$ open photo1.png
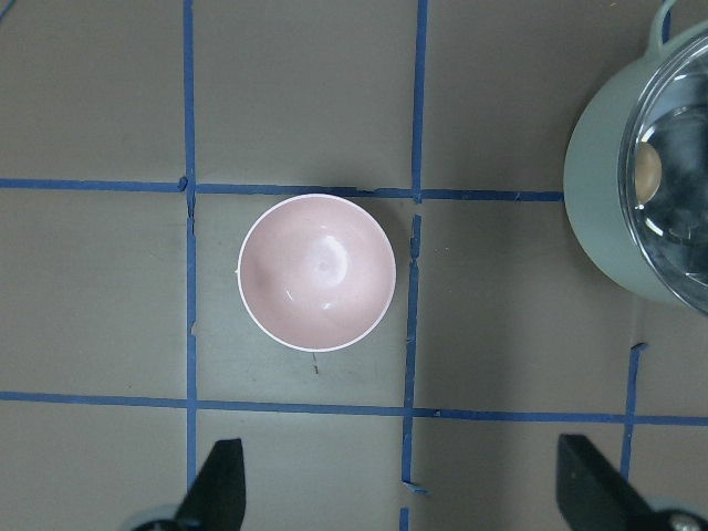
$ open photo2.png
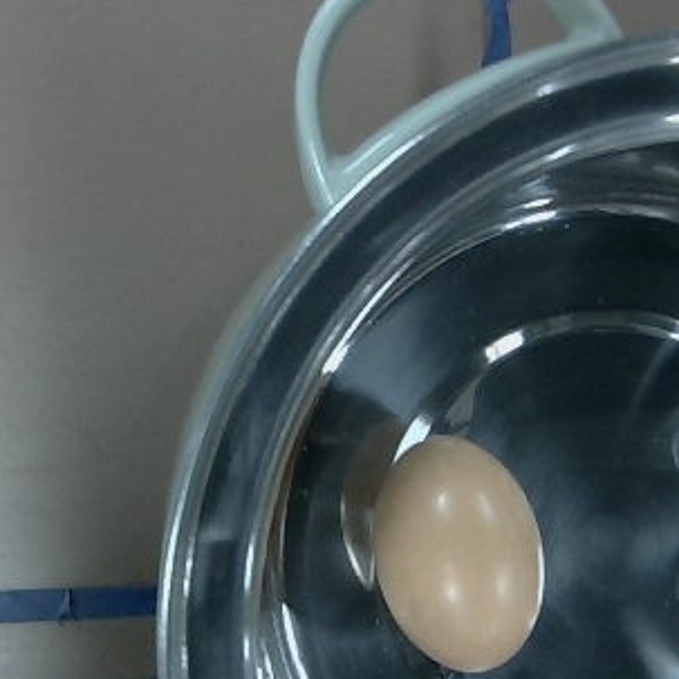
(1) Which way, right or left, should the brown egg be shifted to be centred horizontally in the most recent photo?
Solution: Left
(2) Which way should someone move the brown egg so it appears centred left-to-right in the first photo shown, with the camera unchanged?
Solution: Left
